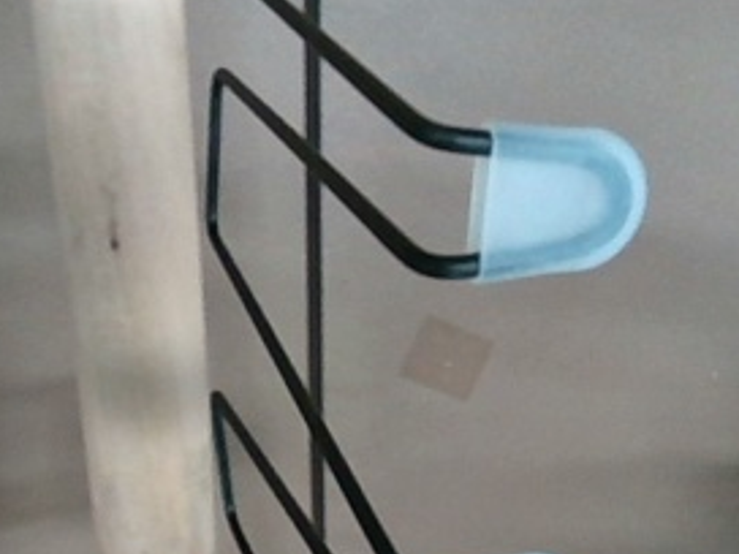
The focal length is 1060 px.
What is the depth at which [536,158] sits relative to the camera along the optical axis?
13.8 centimetres

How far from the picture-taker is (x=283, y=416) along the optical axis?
356 mm

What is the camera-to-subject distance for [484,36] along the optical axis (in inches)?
13.98

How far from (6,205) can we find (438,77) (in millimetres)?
143

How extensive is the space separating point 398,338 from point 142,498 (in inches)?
10.05

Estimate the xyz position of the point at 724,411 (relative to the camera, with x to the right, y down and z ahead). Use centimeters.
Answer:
(13.9, 5.4, 43.1)

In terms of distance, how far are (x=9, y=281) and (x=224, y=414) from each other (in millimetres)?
83

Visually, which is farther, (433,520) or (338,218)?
(433,520)

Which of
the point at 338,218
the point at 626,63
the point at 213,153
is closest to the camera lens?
the point at 213,153

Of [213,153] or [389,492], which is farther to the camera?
[389,492]

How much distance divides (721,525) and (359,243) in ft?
0.68

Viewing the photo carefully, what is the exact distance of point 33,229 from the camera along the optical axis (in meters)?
0.31

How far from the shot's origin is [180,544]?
117 mm

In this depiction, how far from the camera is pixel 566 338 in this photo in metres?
0.39

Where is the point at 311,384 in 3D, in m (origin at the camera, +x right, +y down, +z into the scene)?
(-0.020, 0.037, 0.358)

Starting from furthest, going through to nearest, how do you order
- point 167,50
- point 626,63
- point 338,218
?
point 626,63 > point 338,218 > point 167,50

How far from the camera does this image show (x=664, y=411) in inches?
16.51

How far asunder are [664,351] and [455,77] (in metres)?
0.14

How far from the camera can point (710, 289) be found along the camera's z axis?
1.358 ft

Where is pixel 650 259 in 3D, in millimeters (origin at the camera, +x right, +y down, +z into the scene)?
(101, -5, 400)

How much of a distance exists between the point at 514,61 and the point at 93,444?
0.27 meters

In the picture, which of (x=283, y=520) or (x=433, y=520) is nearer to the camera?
(x=283, y=520)

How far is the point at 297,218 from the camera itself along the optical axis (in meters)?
0.34
